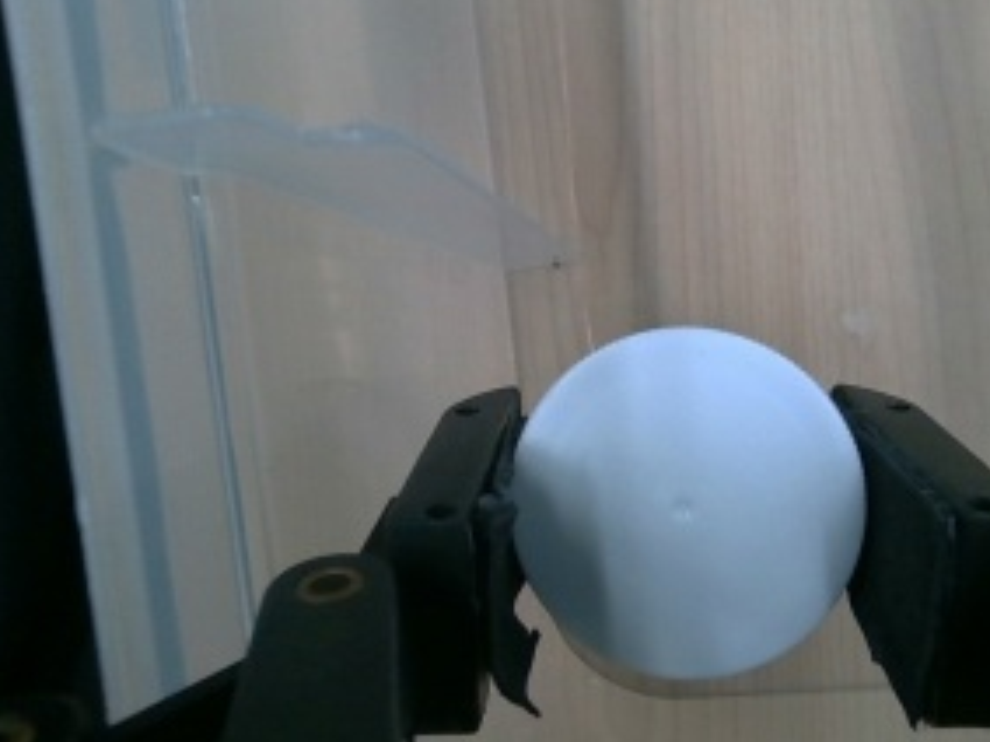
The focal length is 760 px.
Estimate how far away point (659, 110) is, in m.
0.150
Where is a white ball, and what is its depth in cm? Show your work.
Location: (687, 456)
Edges: (689, 330), (689, 677)
Apparent size = 677 - 330 = 347 px
Actual size ≈ 3.9 cm
Depth = focal length · actual size / apparent size = 760 · 3.9 / 347 = 8.5 cm
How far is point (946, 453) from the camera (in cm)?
8.1
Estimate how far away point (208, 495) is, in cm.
16.9
